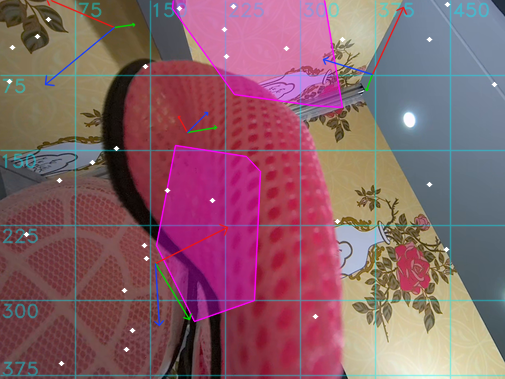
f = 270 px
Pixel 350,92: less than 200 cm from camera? yep
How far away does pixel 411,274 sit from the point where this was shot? 77.0 cm
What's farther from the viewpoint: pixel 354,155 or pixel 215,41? pixel 354,155
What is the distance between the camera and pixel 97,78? 53.7 cm
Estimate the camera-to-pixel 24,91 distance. 51.5 cm
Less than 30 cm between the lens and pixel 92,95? nope
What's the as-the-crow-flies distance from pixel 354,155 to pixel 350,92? 21.8 cm
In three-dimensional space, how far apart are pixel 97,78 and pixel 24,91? 11.3 cm
